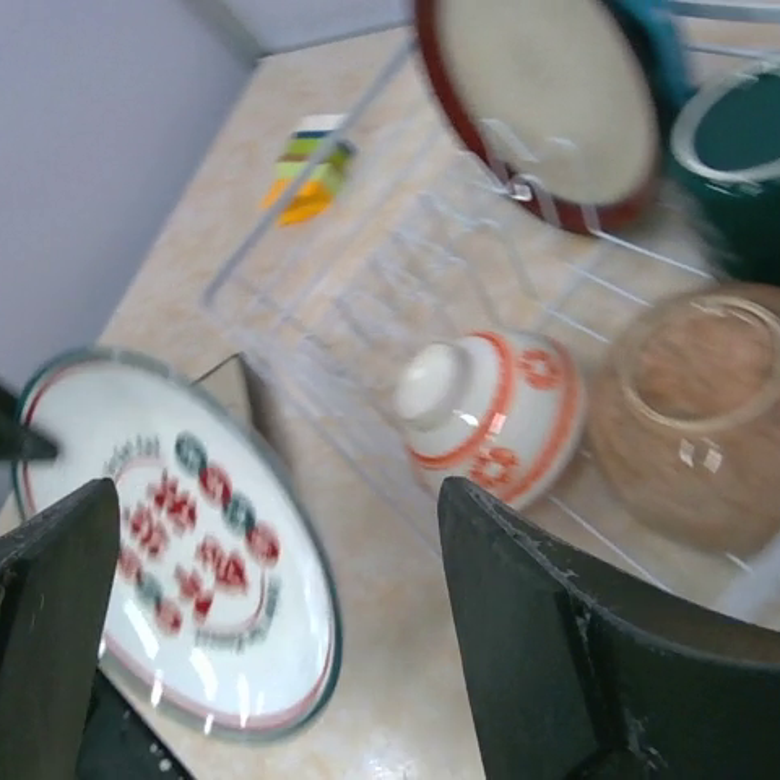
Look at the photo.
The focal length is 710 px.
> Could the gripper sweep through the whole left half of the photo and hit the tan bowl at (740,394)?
no
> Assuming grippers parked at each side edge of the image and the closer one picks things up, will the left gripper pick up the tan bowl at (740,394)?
no
